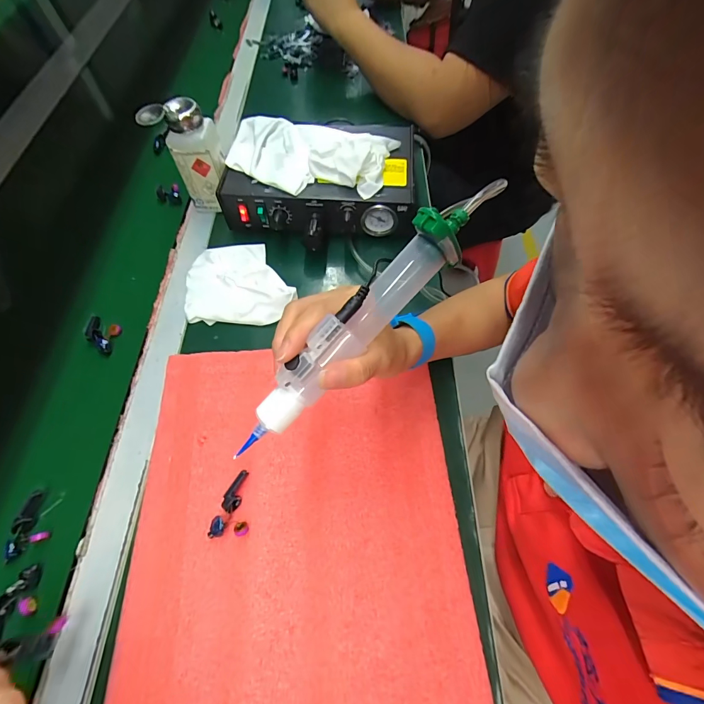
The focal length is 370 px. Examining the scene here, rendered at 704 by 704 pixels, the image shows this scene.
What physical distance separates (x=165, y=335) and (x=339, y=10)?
1.839 ft

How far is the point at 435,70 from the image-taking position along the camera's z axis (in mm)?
528

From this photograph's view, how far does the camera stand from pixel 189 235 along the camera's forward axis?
48.7cm

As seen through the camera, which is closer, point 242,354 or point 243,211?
point 242,354

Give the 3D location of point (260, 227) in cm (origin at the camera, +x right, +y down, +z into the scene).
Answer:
(-11.6, -15.9, 47.0)

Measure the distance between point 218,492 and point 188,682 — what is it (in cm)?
12.8

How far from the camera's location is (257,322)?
417 millimetres

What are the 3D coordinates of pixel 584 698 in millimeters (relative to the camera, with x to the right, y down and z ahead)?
(131, 194, 208)

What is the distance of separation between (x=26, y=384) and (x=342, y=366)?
831 mm

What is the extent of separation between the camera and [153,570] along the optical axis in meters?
0.295

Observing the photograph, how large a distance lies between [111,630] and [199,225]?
439mm

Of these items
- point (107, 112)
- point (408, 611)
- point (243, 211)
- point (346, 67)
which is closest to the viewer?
point (408, 611)

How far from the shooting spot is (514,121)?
68.0 cm

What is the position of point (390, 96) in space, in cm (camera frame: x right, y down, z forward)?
(6.1, -40.8, 59.1)

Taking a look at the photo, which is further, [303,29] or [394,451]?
[303,29]

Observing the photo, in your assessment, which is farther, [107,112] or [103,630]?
[107,112]

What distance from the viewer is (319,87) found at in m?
0.671

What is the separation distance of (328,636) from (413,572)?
7.8 centimetres

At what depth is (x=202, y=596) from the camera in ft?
0.944

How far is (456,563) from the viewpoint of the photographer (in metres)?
0.297

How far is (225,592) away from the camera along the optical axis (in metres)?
0.288

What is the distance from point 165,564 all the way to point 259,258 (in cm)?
32.7

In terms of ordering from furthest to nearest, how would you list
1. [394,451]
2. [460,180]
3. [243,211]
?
[460,180], [243,211], [394,451]
